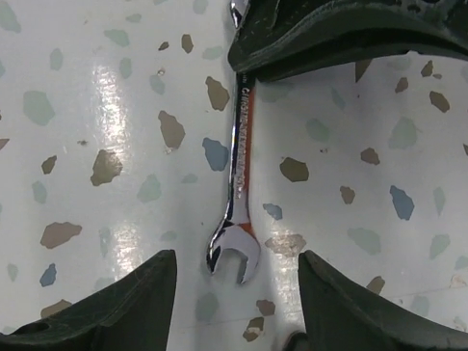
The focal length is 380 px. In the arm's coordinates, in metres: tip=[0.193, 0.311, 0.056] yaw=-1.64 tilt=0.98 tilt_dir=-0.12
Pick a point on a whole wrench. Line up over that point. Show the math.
Whole wrench: at (234, 234)
Spot straight below the gripper: (229, 255)
Error right in the picture ≈ 0.002 m
Error up in the picture ≈ 0.011 m
Picture right, in the arm's axes = (cos(yaw), sin(yaw)) = (cos(-1.64), sin(-1.64)) = (-0.069, -0.998)
Picture up, in the arm's axes = (-sin(yaw), cos(yaw)) = (0.998, -0.069)
Move = error right × picture right + error up × picture up = 0.002 × (-0.069, -0.998) + 0.011 × (0.998, -0.069) = (0.011, -0.003) m
Target = tip + move = (0.193, 0.311) + (0.011, -0.003) = (0.204, 0.308) m
Distance to move = √(0.011² + (-0.003)²) = 0.011 m
Lined up already (within 0.02 m)? 0.011 < 0.02, so yes
